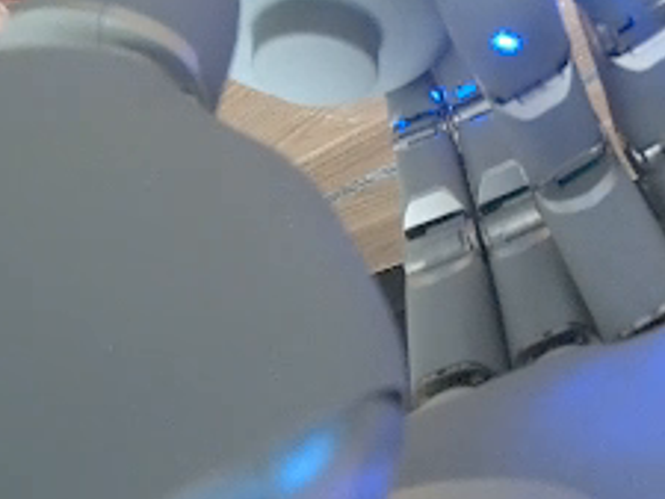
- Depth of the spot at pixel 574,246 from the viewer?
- 10.4 centimetres.
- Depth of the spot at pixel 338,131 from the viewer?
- 52.5 centimetres.
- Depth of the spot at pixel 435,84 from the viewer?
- 15.3 centimetres.
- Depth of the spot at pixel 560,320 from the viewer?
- 10.7 centimetres.
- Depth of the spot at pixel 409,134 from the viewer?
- 15.4 centimetres.
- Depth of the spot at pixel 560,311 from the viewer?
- 10.8 centimetres.
